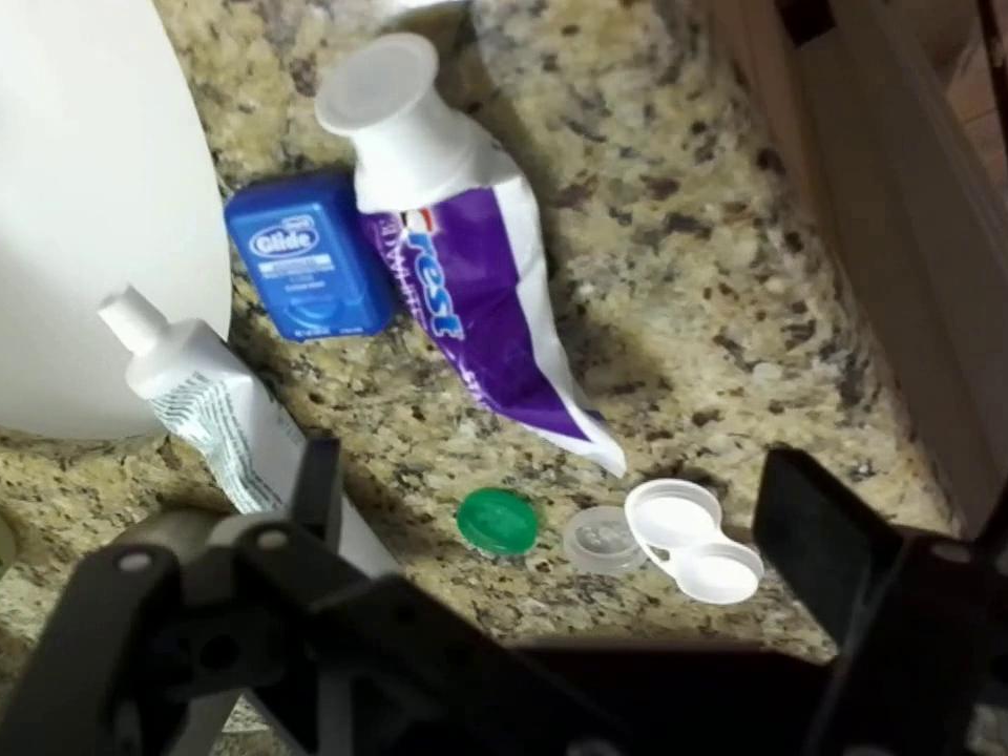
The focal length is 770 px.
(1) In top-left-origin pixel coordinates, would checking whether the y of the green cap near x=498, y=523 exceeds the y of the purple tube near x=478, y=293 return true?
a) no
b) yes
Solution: b
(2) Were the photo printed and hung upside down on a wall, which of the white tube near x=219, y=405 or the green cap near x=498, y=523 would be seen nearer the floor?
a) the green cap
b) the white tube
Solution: b
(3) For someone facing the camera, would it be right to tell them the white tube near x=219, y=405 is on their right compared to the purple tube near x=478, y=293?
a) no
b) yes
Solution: b
